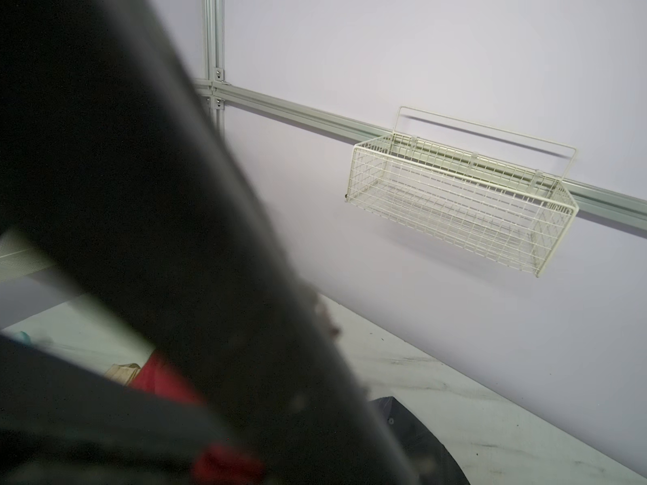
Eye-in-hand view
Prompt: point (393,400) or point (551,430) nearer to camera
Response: point (393,400)

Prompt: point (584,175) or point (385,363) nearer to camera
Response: point (584,175)

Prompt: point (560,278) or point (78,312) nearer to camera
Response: point (560,278)

